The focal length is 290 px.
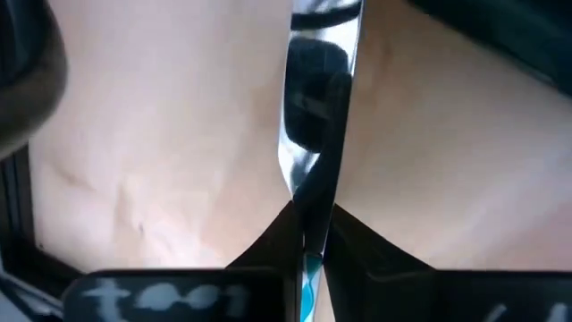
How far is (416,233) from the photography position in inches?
4.49

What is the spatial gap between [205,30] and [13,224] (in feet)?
0.575

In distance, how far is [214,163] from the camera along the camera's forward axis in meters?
0.124

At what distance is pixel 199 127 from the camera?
0.117 metres

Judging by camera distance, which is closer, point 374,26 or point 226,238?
point 374,26

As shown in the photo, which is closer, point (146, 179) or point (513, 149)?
point (513, 149)

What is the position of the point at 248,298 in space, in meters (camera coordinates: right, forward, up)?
(-0.005, 0.035, -0.016)

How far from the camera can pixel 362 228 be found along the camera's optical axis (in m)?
0.079

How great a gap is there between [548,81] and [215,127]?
10.7cm

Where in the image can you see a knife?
(313, 134)

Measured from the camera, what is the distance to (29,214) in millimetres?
171

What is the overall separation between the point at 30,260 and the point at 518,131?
0.874 ft

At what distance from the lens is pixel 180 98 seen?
11.3 centimetres

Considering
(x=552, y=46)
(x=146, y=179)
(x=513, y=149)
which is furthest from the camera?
(x=146, y=179)

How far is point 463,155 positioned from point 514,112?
1.8cm

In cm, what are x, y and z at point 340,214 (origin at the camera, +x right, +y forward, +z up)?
(1.6, 9.1, -1.6)

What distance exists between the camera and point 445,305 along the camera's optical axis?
36 mm

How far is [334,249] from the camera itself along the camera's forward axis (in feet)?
0.261
